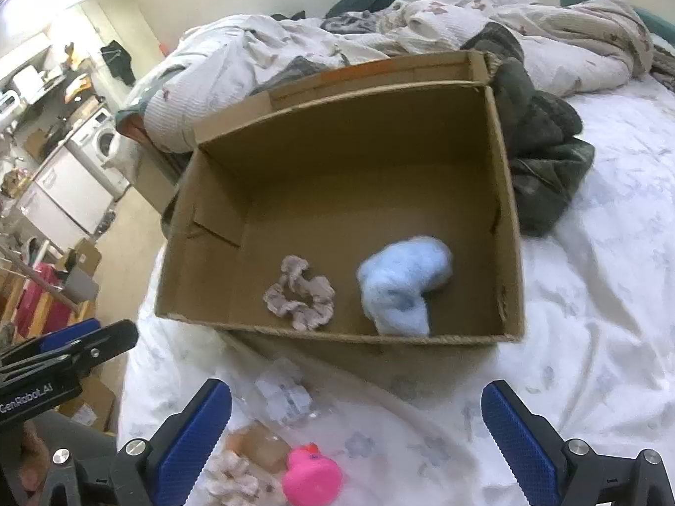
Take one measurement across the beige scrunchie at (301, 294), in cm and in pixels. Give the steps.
Physical size ≈ 5.1 cm
Edge pixels: (286, 319), (316, 276)
Size in pixels = √((316 − 286)² + (319 − 276)²) = 52 px
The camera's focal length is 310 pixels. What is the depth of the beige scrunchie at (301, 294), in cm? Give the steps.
Distance from the camera = focal length × physical size ÷ size in pixels = 310 × 5.1 ÷ 52 = 30.4 cm
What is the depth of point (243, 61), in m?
0.500
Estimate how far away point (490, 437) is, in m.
0.195
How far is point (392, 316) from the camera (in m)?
0.184
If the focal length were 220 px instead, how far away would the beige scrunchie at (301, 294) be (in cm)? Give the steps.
Distance from the camera = focal length × physical size ÷ size in pixels = 220 × 5.1 ÷ 52 = 21.6 cm
